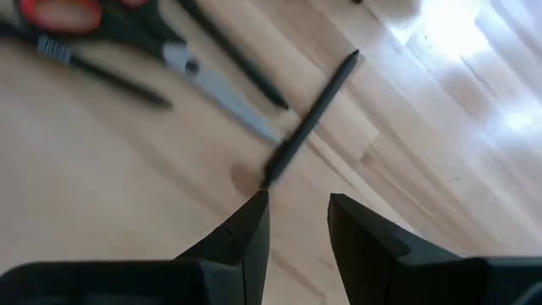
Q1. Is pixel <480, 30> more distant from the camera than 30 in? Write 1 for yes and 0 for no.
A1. 0

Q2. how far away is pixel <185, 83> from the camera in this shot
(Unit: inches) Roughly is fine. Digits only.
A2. 7

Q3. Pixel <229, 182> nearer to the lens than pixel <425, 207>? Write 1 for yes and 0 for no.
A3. 1

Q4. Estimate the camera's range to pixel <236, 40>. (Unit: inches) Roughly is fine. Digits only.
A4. 8

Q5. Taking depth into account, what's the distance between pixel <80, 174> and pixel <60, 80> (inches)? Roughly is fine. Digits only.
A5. 2

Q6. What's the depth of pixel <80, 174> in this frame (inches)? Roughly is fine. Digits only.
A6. 6

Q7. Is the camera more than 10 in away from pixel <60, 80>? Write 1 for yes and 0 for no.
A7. 0

